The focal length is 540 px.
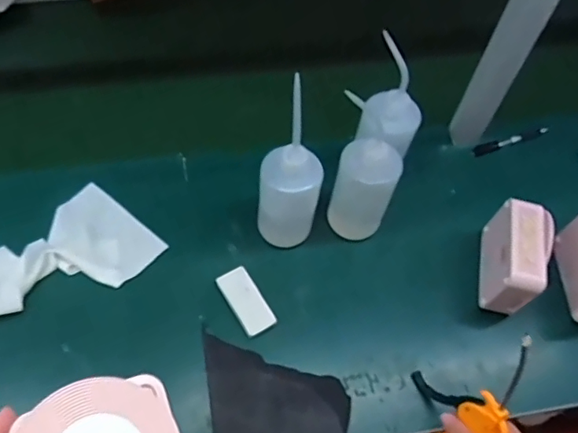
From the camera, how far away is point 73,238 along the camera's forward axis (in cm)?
71.3

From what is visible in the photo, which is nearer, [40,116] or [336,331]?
[336,331]

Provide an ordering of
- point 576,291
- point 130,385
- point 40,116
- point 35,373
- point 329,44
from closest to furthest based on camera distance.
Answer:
point 130,385, point 35,373, point 576,291, point 40,116, point 329,44

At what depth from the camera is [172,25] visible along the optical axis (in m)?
0.989

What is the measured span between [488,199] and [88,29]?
75.5cm

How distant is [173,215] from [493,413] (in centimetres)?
47.0

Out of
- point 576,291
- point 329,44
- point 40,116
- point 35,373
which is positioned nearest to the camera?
point 35,373

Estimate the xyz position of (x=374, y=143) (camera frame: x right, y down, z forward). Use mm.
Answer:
(99, -84, 625)

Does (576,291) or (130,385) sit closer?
(130,385)

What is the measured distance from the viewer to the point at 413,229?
0.773m

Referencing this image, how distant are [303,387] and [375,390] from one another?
3.42 inches

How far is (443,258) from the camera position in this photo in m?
0.757

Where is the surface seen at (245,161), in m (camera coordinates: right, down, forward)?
(-0.065, -0.082, 0.799)

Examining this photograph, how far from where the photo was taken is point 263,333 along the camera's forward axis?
68.2cm

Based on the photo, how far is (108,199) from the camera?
2.501ft

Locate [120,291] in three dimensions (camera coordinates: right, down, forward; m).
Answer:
(-0.217, 0.096, 0.686)

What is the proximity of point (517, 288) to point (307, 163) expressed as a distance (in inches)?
11.14

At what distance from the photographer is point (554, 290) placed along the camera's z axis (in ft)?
2.399

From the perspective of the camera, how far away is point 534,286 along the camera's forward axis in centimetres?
63.3

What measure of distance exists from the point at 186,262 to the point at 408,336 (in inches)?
12.16

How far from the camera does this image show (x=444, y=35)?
2.569 ft

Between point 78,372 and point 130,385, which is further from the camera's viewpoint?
point 78,372

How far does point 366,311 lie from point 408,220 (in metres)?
0.150
